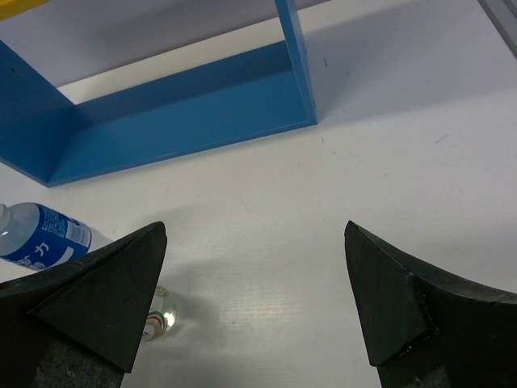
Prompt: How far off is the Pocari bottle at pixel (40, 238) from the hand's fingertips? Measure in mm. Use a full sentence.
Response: The straight-line distance between the gripper tips and the Pocari bottle at pixel (40, 238) is 272mm.

